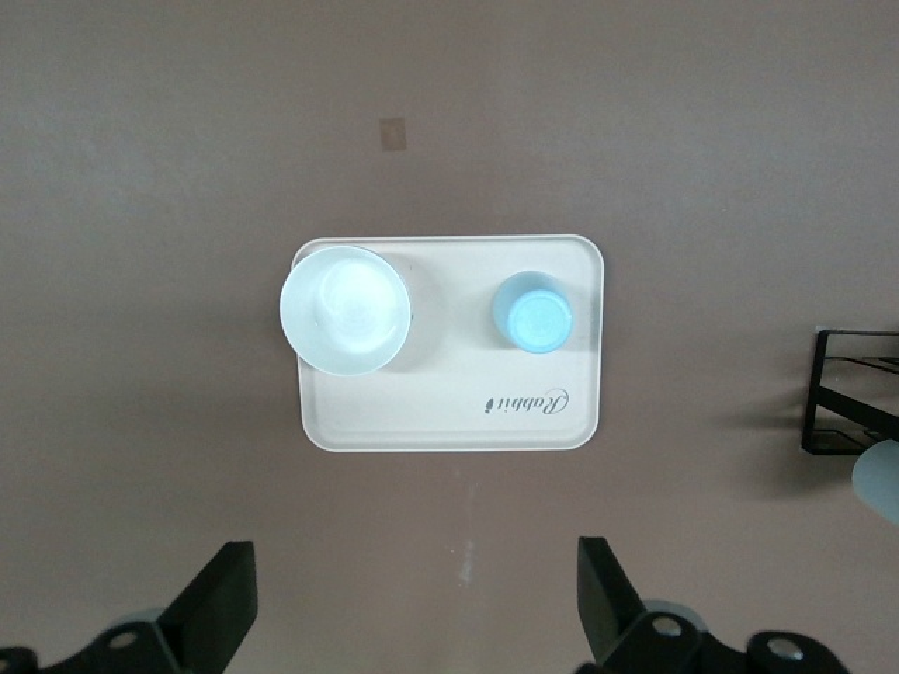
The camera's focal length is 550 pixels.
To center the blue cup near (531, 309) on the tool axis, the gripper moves 75 mm right and 64 mm up.
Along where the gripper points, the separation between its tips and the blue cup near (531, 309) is 298 mm.
